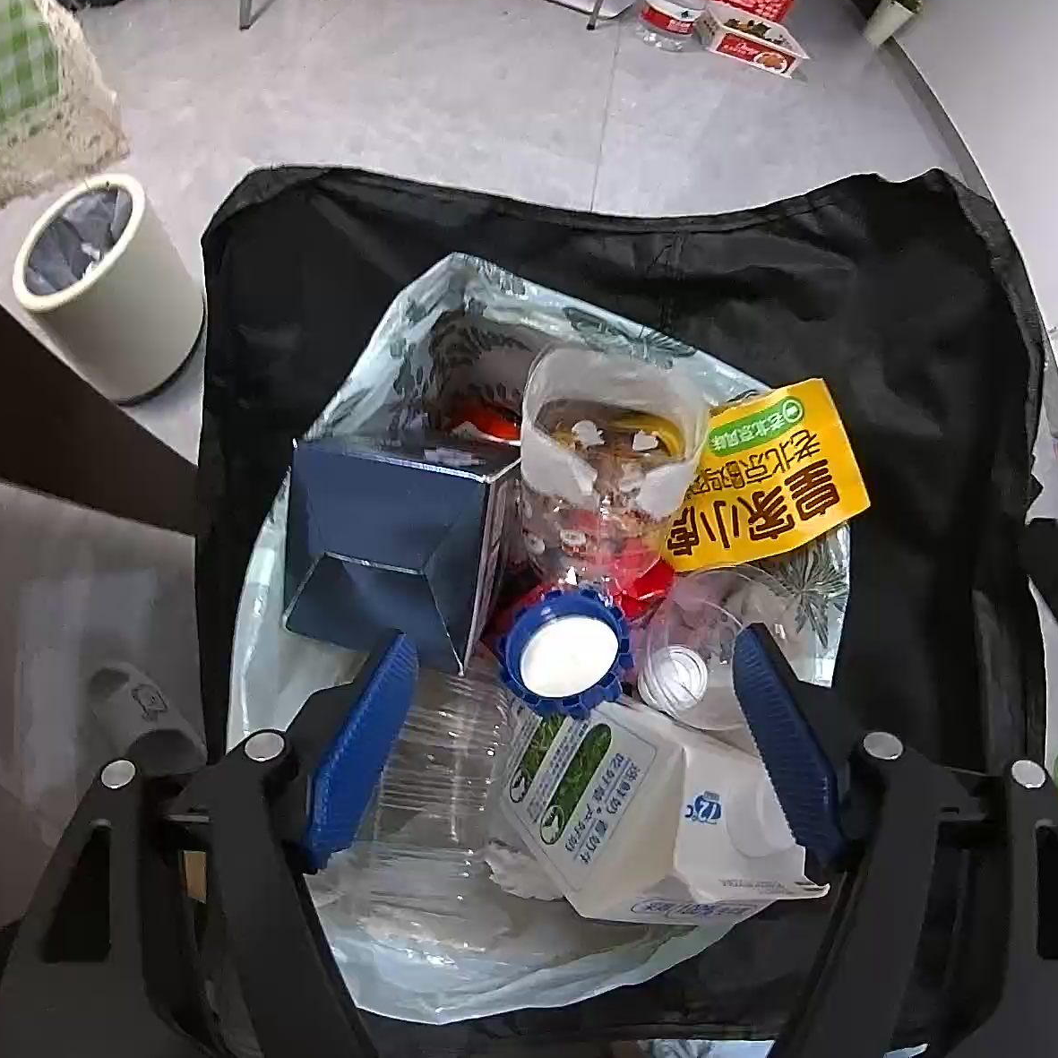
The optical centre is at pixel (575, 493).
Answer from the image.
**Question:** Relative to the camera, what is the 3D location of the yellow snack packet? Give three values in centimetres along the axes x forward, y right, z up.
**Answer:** (19.3, 7.7, 0.7)

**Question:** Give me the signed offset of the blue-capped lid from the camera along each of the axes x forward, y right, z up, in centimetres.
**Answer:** (20.5, -0.2, -6.1)

